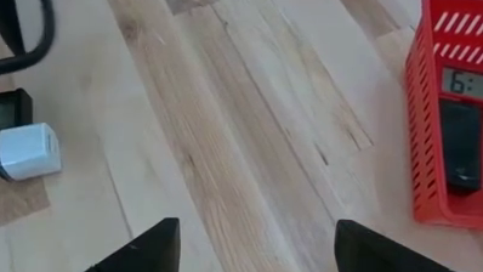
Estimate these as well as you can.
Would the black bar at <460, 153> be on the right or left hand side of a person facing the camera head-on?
Left.
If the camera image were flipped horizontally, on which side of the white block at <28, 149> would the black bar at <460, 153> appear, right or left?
Left.
